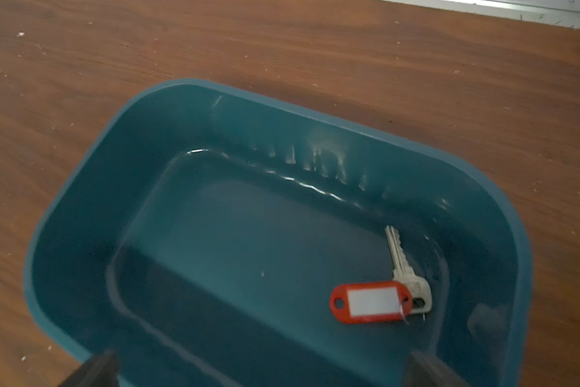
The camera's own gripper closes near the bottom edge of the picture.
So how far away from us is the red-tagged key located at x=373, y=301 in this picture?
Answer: 20.0 centimetres.
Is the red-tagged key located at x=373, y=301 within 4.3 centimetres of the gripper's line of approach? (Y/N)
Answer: N.
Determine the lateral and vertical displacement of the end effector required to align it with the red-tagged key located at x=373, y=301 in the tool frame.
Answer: 7.7 centimetres right, 5.9 centimetres down.
